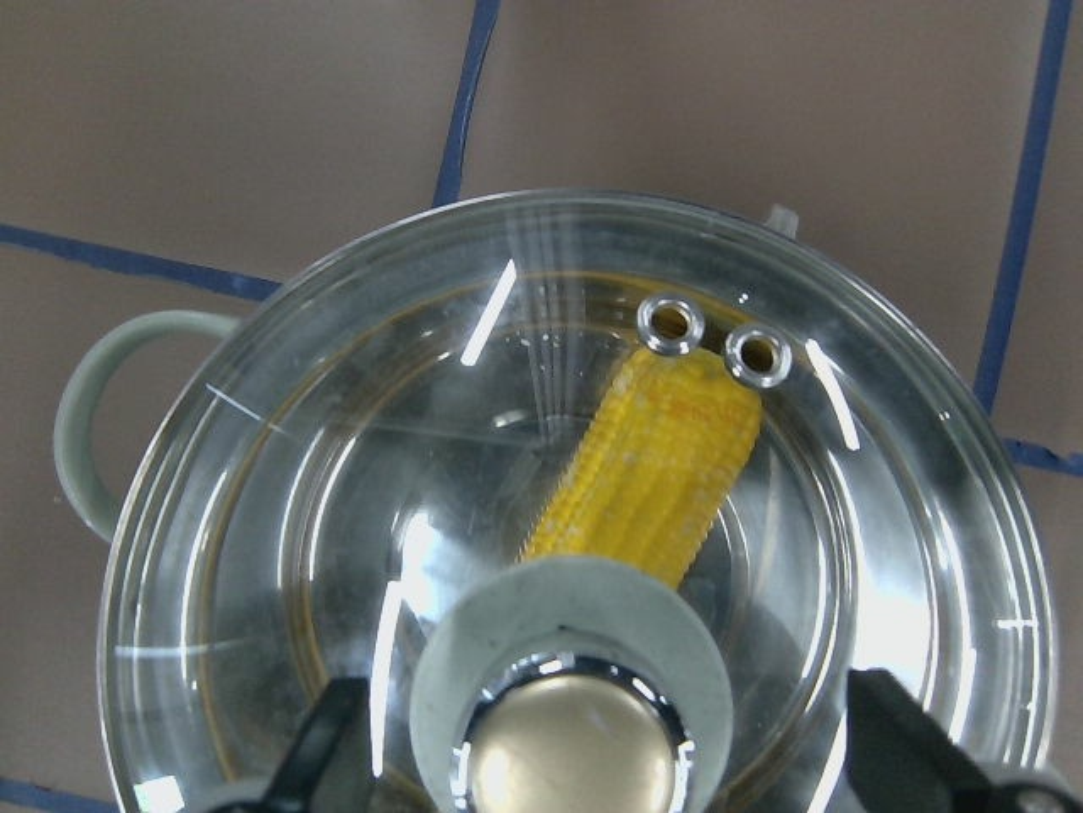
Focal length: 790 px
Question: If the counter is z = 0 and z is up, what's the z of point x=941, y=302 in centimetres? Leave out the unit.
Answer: 0.0

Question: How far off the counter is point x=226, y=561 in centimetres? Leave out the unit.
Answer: 11.5

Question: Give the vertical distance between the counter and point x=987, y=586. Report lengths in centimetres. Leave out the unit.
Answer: 12.8

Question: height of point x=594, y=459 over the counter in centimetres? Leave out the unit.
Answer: 9.0

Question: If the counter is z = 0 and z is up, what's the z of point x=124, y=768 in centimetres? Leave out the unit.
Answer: 14.2

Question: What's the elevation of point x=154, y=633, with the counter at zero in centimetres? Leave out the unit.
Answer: 13.1

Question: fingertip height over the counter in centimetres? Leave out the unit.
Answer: 17.7

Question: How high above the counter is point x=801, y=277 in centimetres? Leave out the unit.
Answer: 12.9

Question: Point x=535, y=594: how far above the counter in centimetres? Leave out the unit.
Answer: 17.0

